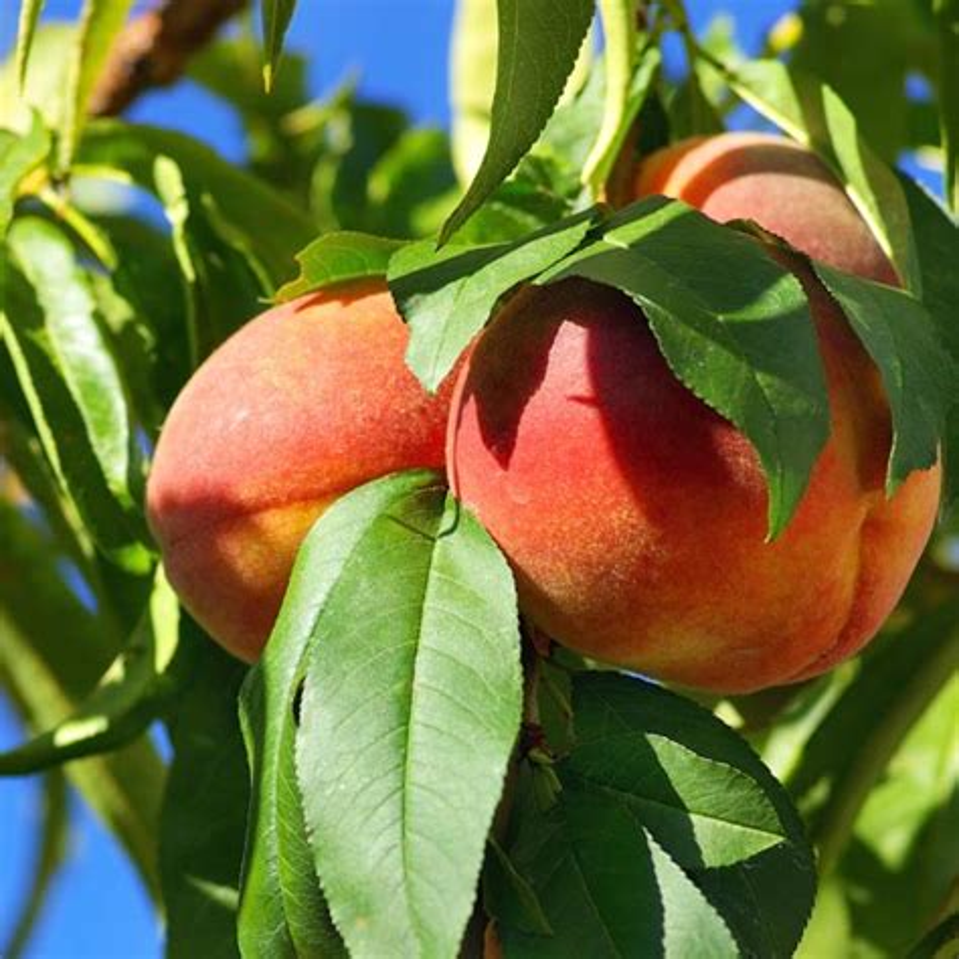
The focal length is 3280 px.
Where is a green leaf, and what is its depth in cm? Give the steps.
Location: (721, 332)
Edges: (628, 207), (814, 462)
Apparent size = √((814 − 628)² + (462 − 207)²) = 316 px
Real size ≈ 4.7 cm
Distance = focal length × real size ÷ apparent size = 3280 × 4.7 ÷ 316 = 48.8 cm
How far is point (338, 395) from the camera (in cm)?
54.1
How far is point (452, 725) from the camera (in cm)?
48.4
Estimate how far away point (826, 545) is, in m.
0.51
